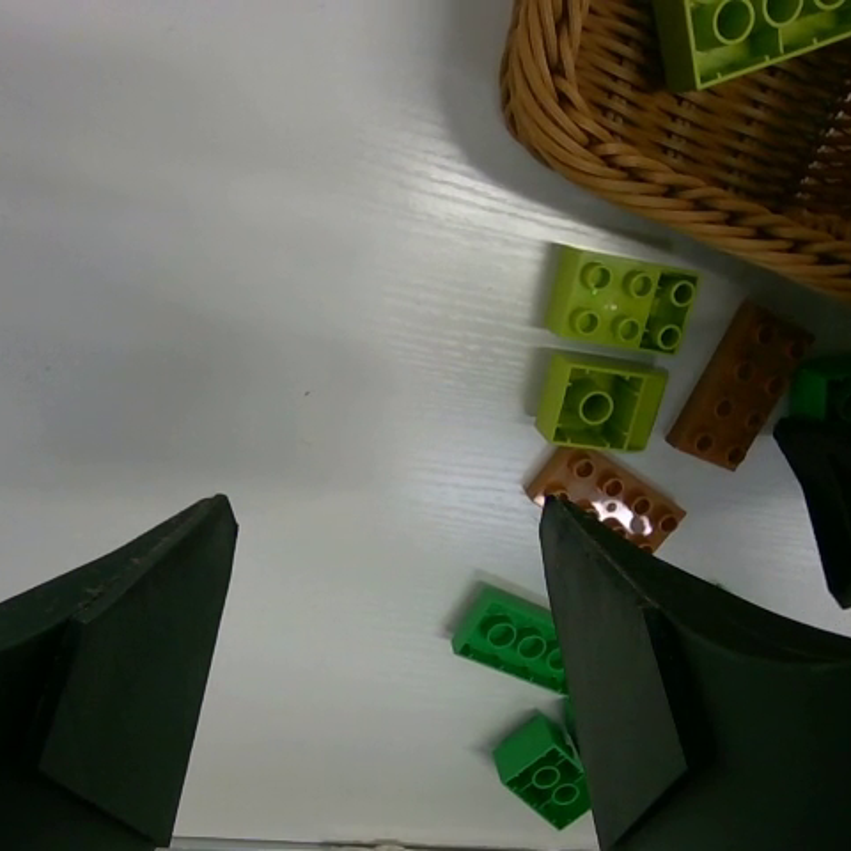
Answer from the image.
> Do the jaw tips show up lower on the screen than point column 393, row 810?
No
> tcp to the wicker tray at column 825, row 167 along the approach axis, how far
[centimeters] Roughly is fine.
14 centimeters
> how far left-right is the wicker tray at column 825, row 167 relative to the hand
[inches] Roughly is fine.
Right 6 inches
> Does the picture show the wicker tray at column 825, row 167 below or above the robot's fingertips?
Above
